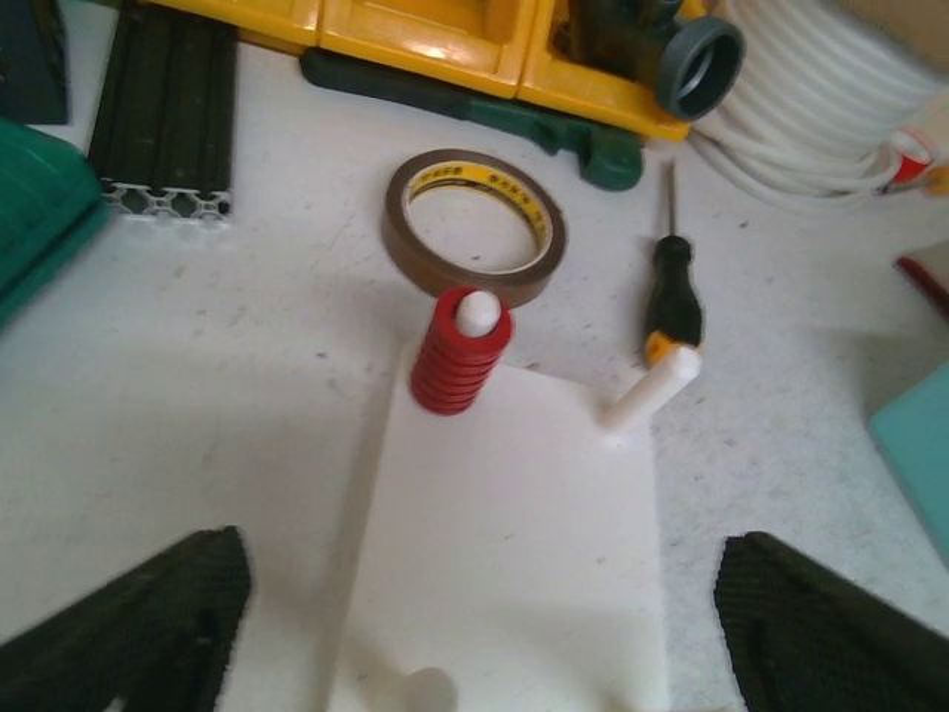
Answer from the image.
axial distance tip to the white base plate near (509, 574):
3.5 in
the red spring near (455, 362) approach-axis distance ahead of gripper:
4.6 in
left or right from the fingertips to the red spring near (455, 362):
Left
the white base plate near (509, 574) side-to-side offset from the jaws:
Right by 0.3 in
